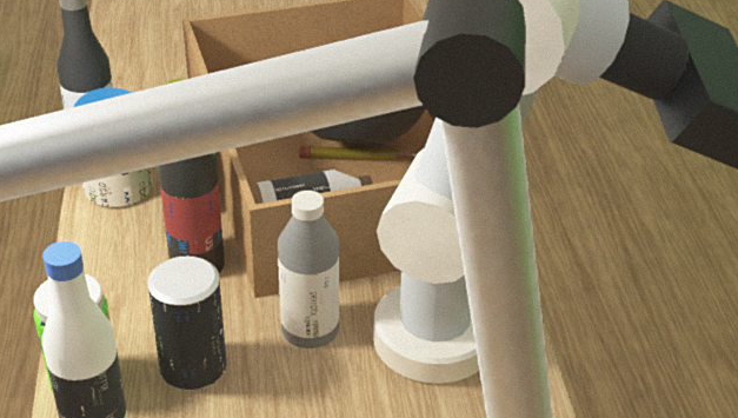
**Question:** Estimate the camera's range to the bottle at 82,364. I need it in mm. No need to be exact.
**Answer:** 970 mm

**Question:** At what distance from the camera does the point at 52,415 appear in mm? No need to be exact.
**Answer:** 1100 mm

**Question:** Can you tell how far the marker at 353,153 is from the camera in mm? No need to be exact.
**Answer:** 1412 mm

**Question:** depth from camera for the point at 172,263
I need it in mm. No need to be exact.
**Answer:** 1088 mm

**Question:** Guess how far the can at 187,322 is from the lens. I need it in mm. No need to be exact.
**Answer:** 1065 mm

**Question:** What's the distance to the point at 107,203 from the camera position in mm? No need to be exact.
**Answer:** 1335 mm

